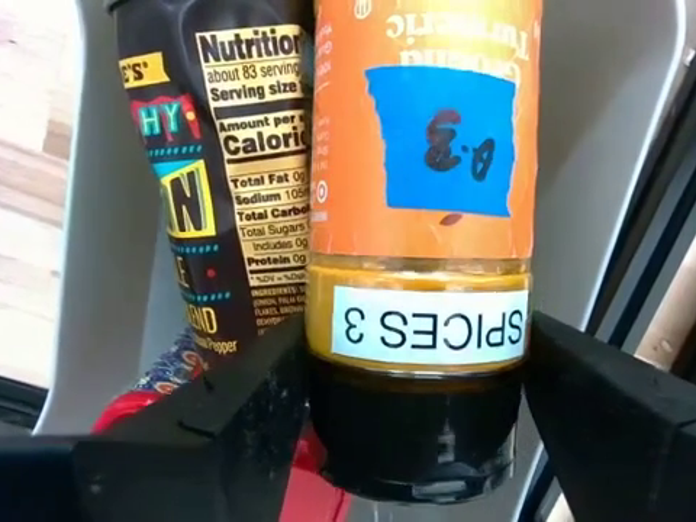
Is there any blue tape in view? Yes, there is a piece of blue tape on the orange label.
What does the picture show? A gripper's black jaws are around an upside-down turmeric jar with an orange label, above a grey bin holding a dark seasoning container and a red-capped item.
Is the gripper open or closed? The gripper is partly open, with its jaws on either side of a spice jar.
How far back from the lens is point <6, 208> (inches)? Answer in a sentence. Its depth is about 7.4 inches.
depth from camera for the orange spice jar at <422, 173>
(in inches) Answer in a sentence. I'd say 3.3 inches.
